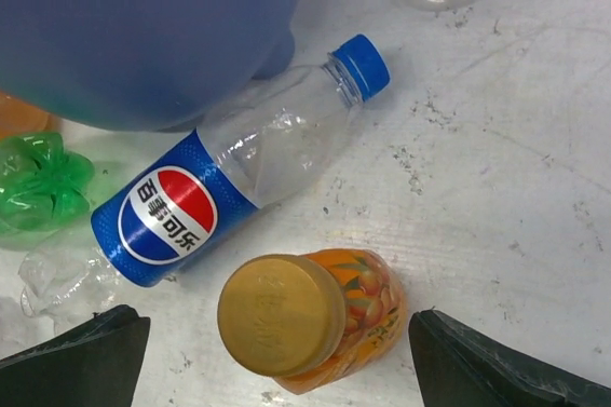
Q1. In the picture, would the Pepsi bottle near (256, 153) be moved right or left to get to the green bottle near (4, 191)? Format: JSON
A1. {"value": "left"}

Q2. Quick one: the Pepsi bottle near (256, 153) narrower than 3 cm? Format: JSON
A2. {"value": false}

